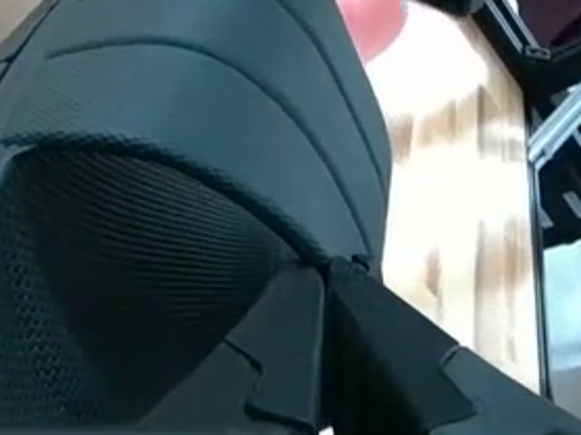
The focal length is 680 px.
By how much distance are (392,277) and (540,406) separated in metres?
0.327

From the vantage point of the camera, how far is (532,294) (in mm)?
554

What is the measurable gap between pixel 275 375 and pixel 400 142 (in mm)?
400

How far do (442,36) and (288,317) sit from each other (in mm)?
555

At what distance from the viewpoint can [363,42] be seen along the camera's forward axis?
1.232 feet

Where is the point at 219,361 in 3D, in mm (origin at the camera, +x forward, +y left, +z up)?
(72, 7, -15)

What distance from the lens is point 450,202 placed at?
48.8 centimetres

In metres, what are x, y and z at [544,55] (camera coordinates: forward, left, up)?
(0.704, -0.266, 0.171)

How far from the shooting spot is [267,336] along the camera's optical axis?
0.078 meters

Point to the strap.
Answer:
(225,88)

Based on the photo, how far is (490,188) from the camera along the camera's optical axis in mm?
559

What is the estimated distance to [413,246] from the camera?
1.379 feet

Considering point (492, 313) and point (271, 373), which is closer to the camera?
point (271, 373)

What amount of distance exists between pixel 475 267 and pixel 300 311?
1.375 ft

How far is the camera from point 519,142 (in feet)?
2.179

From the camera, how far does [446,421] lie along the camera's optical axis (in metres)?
0.062
